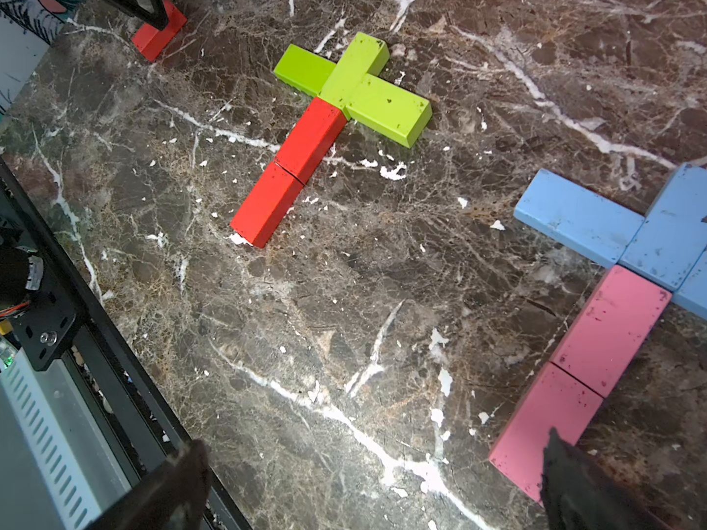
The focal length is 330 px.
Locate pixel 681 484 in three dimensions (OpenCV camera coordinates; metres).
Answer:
(0.162, 0.101, 0.153)

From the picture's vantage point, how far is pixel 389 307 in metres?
0.23

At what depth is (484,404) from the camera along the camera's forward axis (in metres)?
0.19

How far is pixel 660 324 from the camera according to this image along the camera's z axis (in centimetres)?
16.9

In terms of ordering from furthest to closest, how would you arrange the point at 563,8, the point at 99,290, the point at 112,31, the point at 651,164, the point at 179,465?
the point at 112,31 > the point at 99,290 > the point at 563,8 > the point at 651,164 > the point at 179,465

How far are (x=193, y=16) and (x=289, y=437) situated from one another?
42.1cm

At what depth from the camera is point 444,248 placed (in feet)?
0.73

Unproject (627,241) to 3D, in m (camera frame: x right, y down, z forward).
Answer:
(0.149, -0.012, 0.171)

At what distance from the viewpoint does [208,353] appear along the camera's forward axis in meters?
0.28

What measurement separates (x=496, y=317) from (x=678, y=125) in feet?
0.49

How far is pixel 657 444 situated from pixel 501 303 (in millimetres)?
98

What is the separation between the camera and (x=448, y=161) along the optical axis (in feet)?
0.77

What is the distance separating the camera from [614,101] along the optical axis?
20.1cm

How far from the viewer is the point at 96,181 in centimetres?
38.4

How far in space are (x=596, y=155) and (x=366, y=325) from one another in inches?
7.05

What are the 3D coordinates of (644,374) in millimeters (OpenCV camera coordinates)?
(156, 55, 168)

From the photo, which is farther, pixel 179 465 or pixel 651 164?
pixel 651 164

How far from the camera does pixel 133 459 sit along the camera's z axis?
0.29 meters

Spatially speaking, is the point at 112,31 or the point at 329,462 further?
the point at 112,31

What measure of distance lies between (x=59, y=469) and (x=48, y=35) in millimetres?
567

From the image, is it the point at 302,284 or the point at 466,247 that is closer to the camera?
the point at 466,247

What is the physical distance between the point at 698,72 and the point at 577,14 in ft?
0.27

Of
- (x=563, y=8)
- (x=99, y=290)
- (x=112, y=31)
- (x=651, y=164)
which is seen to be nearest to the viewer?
(x=651, y=164)
